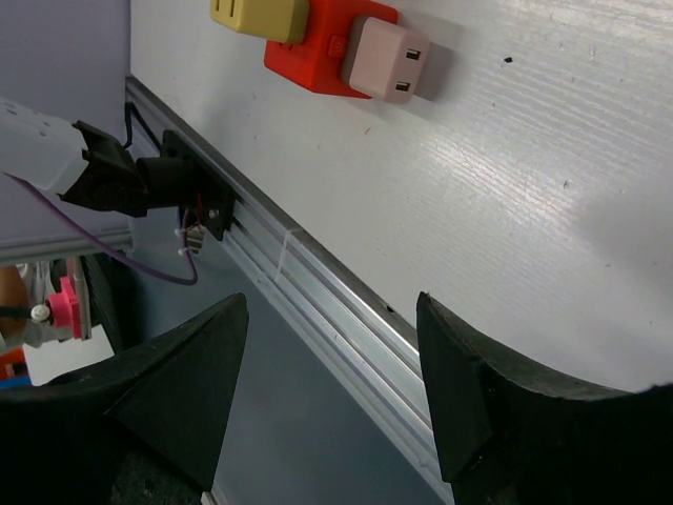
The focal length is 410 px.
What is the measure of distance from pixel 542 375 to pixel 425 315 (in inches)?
2.16

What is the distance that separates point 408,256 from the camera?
0.966 feet

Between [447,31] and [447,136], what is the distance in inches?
2.39

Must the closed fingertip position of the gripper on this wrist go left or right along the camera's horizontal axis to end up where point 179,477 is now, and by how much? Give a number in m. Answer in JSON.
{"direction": "left", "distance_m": 0.031}

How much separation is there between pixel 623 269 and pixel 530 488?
0.170 metres

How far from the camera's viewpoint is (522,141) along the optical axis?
0.221 meters

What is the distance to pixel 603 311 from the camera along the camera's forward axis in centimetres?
20.5

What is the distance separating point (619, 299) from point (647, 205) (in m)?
0.046

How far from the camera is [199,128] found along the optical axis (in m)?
0.517

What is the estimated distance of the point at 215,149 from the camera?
19.73 inches

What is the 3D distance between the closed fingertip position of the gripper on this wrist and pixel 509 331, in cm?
14.4

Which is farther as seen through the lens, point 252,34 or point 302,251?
point 302,251

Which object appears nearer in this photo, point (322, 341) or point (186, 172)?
point (322, 341)

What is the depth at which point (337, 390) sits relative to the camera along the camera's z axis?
0.382 m

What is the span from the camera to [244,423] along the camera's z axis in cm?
55.6

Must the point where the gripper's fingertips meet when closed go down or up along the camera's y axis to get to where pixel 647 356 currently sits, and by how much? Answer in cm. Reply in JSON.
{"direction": "down", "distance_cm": 3.1}

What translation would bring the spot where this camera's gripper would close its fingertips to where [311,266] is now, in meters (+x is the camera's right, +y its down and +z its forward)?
(-0.025, -0.004, 0.231)

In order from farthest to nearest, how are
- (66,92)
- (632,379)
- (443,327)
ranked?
(66,92) > (632,379) > (443,327)

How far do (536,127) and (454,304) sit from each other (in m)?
0.118

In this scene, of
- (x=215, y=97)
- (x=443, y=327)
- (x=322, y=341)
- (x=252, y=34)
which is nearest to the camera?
(x=443, y=327)

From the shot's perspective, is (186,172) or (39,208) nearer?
(186,172)

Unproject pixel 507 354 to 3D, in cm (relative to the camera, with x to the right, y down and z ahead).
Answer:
(3.6, 2.3, 9.1)

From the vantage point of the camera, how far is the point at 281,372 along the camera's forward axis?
455mm

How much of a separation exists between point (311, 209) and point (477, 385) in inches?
11.90

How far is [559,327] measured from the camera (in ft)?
0.728

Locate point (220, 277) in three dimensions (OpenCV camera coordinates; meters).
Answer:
(-0.163, 0.035, 0.539)

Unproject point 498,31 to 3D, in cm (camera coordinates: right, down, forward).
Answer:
(8.3, -11.8, 22.0)
